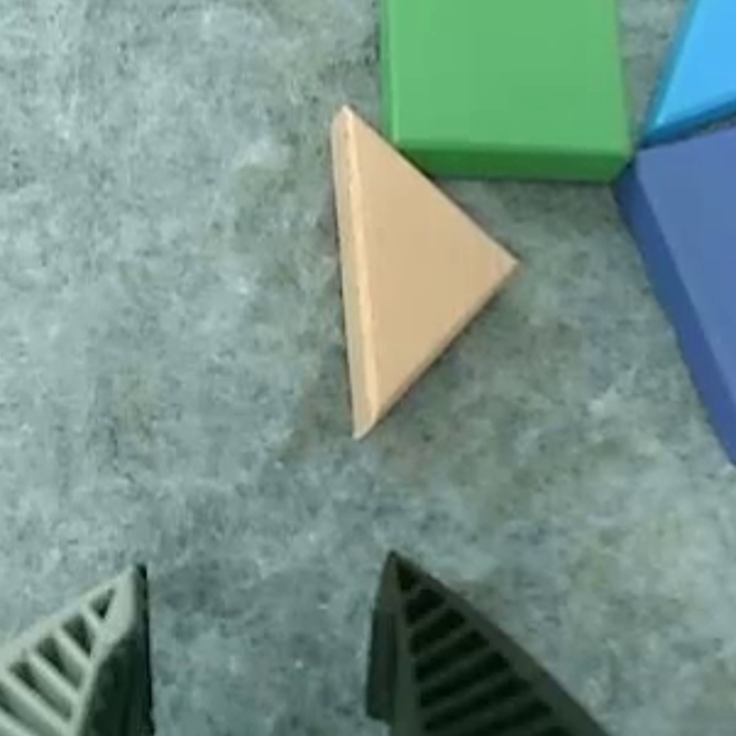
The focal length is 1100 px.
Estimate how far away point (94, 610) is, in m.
0.122
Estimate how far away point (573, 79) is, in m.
0.162
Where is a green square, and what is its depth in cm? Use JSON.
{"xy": [504, 84], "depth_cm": 16.1}
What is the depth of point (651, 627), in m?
0.155
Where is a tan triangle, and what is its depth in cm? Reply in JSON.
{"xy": [424, 267], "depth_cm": 15.3}
